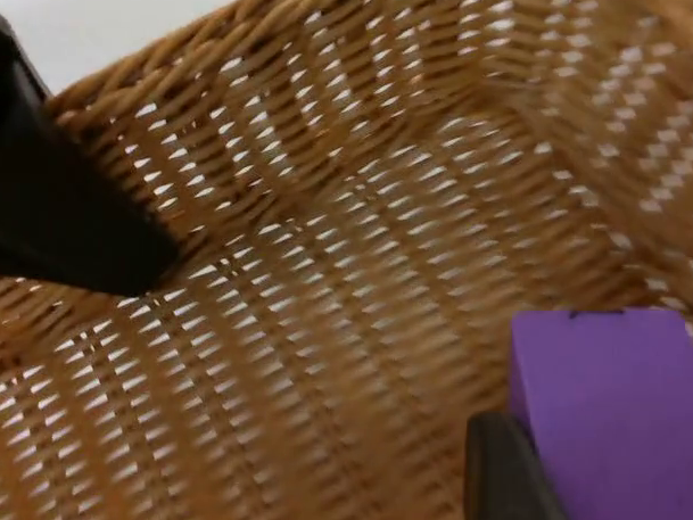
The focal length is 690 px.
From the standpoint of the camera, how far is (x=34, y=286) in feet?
0.712

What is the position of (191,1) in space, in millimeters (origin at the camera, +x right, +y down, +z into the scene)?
(-92, -154, 419)

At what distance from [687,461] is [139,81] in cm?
15.9

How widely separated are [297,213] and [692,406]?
0.511 feet

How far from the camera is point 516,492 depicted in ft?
0.289

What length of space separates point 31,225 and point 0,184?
0.013 meters

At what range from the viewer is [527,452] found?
0.326ft

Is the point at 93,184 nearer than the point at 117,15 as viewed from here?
Yes

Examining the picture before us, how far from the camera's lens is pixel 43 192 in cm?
17.5

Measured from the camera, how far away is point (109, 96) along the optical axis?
0.188m

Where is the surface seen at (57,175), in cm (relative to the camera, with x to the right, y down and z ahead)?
(-7.3, -2.1, 17.7)

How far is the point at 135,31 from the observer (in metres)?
0.414

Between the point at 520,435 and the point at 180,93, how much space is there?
0.140 meters

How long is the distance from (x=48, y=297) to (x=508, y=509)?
18.1cm

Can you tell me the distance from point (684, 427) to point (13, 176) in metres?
0.152

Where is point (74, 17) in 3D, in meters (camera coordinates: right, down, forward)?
(-0.164, -0.146, 0.423)

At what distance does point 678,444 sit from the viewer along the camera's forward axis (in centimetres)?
10.9

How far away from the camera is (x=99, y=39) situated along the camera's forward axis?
1.360 feet

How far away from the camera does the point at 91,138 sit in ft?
0.633
